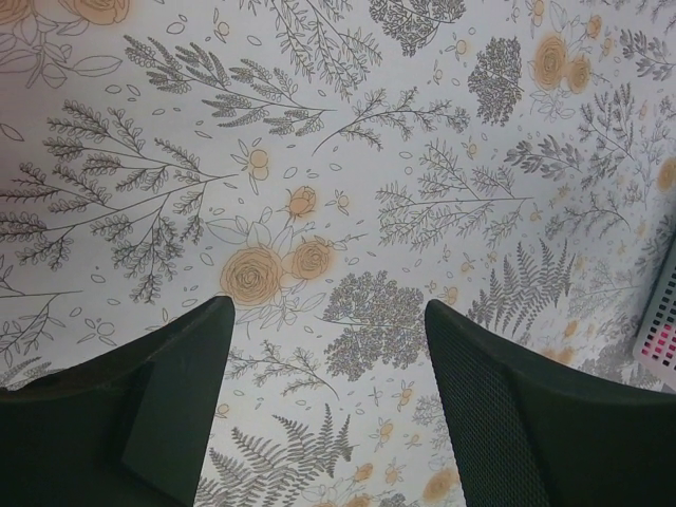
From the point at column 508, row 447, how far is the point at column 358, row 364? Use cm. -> 24.7 cm
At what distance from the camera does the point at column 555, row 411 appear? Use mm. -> 63 mm
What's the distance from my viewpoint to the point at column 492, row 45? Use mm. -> 294 mm
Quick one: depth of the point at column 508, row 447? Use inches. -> 3.1 in
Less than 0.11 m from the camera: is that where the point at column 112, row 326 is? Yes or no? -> No
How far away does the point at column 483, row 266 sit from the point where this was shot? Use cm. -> 35.9 cm
